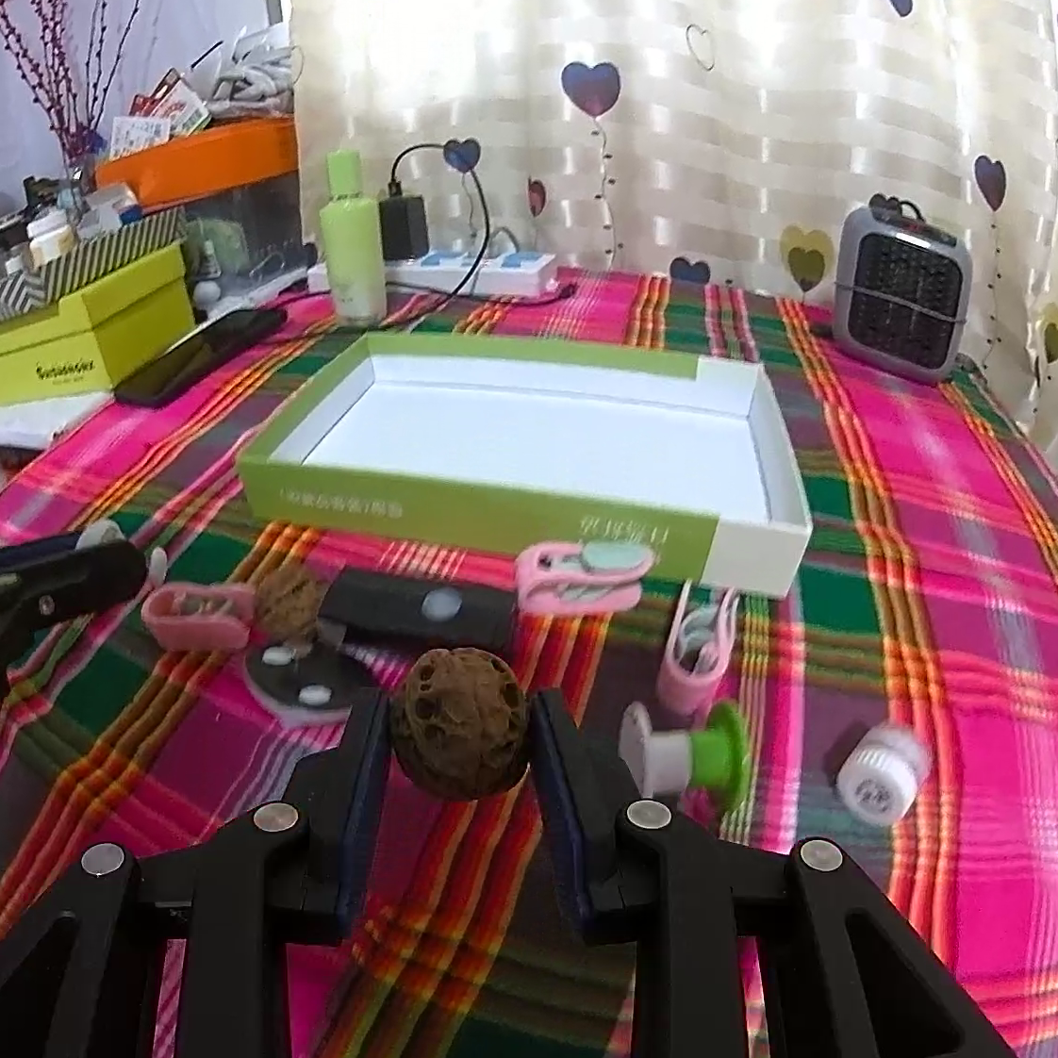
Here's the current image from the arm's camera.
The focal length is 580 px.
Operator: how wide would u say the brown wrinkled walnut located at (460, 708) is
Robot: ~2.7 cm.
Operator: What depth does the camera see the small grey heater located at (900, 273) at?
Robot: ~30.7 cm.
